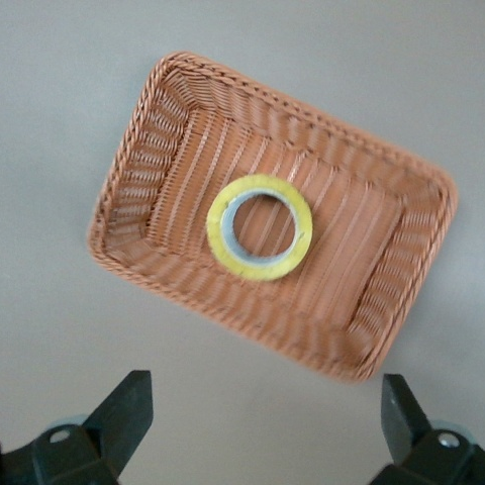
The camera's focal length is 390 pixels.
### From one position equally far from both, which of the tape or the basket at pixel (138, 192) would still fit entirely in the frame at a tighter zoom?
The tape.

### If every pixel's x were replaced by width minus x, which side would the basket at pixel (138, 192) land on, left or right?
Right.

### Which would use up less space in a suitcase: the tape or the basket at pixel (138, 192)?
The tape.

